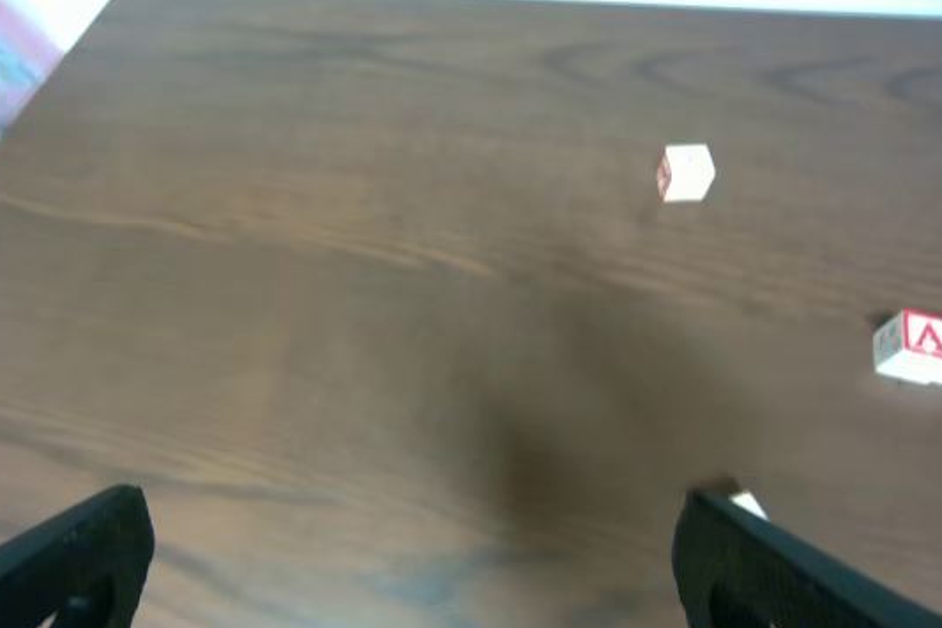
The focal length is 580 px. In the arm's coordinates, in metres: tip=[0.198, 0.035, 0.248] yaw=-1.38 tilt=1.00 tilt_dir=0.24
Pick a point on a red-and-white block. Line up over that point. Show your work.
Red-and-white block: at (919, 340)
Where the gripper would land: (441, 616)
Offset right in the image: about 0.287 m
Offset up in the image: about 0.142 m
Image right, in the arm's axes = (cos(yaw), sin(yaw)) = (cos(-1.38), sin(-1.38)) = (0.190, -0.982)
Image up, in the arm's axes = (-sin(yaw), cos(yaw)) = (0.982, 0.190)
Move = offset right * image right + offset up * image up = 0.287 * (0.190, -0.982) + 0.142 * (0.982, 0.190) = (0.194, -0.255) m
New position = tip + move = (0.198, 0.035) + (0.194, -0.255) = (0.392, -0.220) m
Length of the move = sqrt(0.194^2 + (-0.255)^2) = 0.320 m
Already lined up (within 0.02 m)? 0.320 >= 0.02, so no
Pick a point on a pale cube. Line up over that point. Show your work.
Pale cube: at (688, 172)
Where the gripper would land: (441, 616)
Offset right in the image: about 0.189 m
Offset up in the image: about 0.286 m
Image right, in the arm's axes = (cos(yaw), sin(yaw)) = (cos(-1.38), sin(-1.38)) = (0.190, -0.982)
Image up, in the arm's axes = (-sin(yaw), cos(yaw)) = (0.982, 0.190)
Move = offset right * image right + offset up * image up = 0.189 * (0.190, -0.982) + 0.286 * (0.982, 0.190) = (0.317, -0.131) m
New position = tip + move = (0.198, 0.035) + (0.317, -0.131) = (0.515, -0.096) m
Length of the move = sqrt(0.317^2 + (-0.131)^2) = 0.343 m
Already lined up (within 0.02 m)? 0.343 >= 0.02, so no
